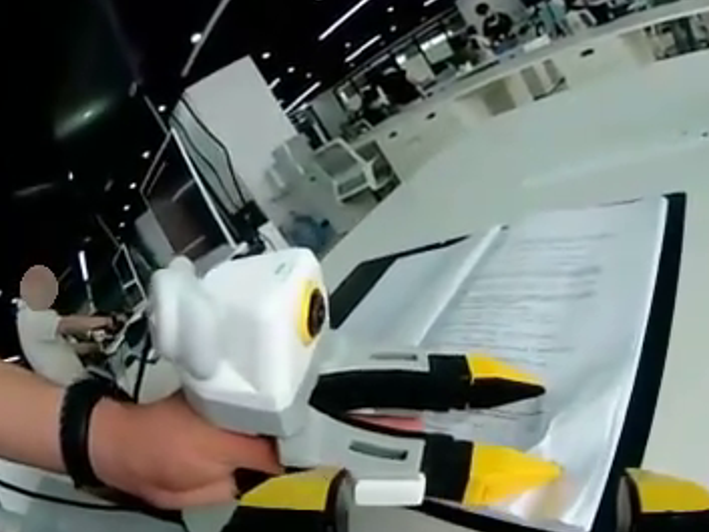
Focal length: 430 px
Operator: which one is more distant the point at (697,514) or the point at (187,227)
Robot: The point at (187,227)
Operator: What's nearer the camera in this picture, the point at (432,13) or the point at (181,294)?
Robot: The point at (181,294)
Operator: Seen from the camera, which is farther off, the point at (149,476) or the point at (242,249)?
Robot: The point at (242,249)
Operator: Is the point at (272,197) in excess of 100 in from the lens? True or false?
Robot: True
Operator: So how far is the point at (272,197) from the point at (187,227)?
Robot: About 151.9 in
